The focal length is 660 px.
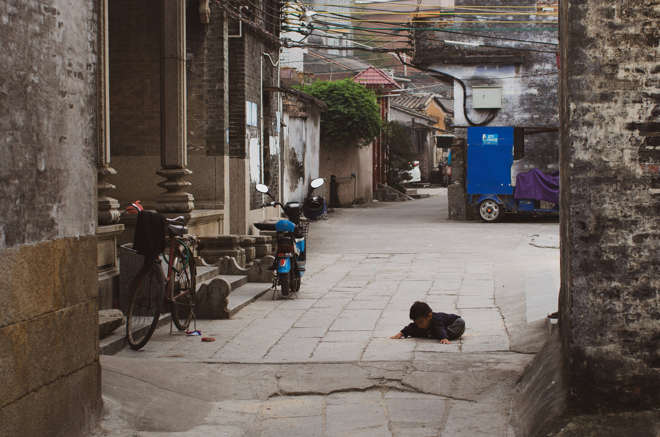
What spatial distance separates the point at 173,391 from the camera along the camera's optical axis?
14.1 feet

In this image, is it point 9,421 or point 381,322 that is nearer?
point 9,421

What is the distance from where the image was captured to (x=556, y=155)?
63.7ft

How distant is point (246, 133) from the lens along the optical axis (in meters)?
11.7

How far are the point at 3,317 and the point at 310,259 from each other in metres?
8.97

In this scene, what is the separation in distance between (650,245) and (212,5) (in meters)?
9.30

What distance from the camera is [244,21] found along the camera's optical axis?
11391 mm

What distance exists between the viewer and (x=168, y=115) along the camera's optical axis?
352 inches

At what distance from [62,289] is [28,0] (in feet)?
4.59

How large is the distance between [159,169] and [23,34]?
24.1 feet

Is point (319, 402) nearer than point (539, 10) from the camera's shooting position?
Yes

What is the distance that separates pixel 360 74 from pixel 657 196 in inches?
1052

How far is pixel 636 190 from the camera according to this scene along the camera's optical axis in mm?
3305

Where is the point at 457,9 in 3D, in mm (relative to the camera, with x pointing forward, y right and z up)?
(19328, 3750, 6163)

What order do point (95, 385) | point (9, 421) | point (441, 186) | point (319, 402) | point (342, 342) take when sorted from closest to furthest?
point (9, 421) < point (95, 385) < point (319, 402) < point (342, 342) < point (441, 186)

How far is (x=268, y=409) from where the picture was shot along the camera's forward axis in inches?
167

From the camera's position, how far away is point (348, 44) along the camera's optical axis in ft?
173

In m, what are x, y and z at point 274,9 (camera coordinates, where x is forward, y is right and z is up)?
(13.07, -1.09, 4.16)

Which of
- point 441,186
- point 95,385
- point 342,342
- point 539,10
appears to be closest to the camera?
point 95,385

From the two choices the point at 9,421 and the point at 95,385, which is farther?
the point at 95,385

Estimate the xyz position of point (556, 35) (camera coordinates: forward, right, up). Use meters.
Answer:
(19.11, 6.60, 5.33)

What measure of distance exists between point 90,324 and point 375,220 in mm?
15382

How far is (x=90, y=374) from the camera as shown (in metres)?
3.59
